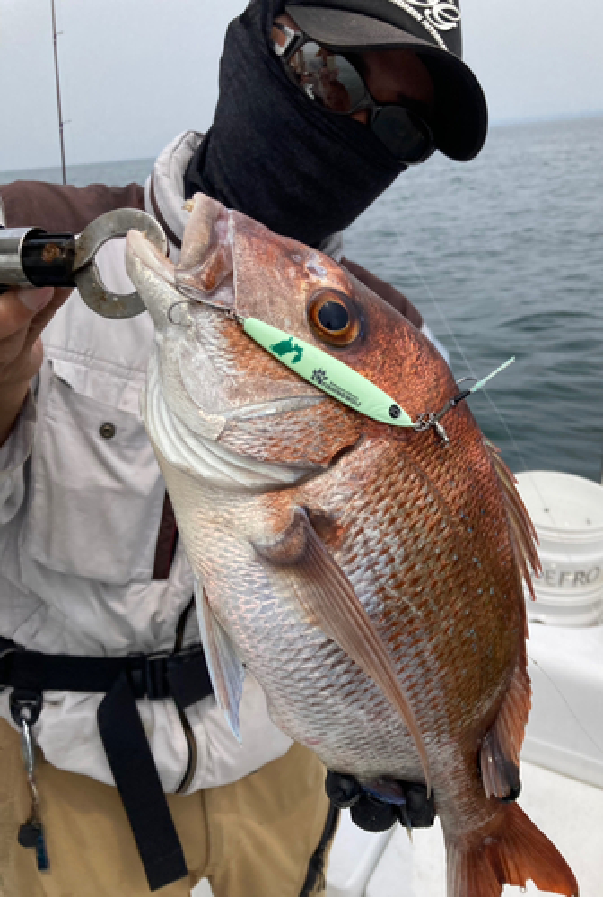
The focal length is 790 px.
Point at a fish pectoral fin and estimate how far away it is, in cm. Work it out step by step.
Location: (336, 612)
Opposite edges: (286, 530), (426, 781)
Span in the image = √((426 - 286)² + (781 - 530)²) = 287 px
True span ≈ 14.3 cm
Distance = focal length · true span / span in the image = 790 · 14.3 / 287 = 39.4 cm
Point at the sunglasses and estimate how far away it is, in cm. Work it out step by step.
Location: (350, 94)
Opposite edges: (273, 34), (429, 155)
Span in the image = √((429 - 273)² + (155 - 34)²) = 197 px
True span ≈ 14.5 cm
Distance = focal length · true span / span in the image = 790 · 14.5 / 197 = 58.1 cm
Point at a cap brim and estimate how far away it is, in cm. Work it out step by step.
Location: (440, 63)
Opposite edges: (286, 6), (487, 128)
Span in the image = √((487 - 286)² + (128 - 6)²) = 235 px
True span ≈ 16.7 cm
Distance = focal length · true span / span in the image = 790 · 16.7 / 235 = 56.1 cm
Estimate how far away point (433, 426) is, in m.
0.422
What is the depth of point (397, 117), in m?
0.594
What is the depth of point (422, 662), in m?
0.433
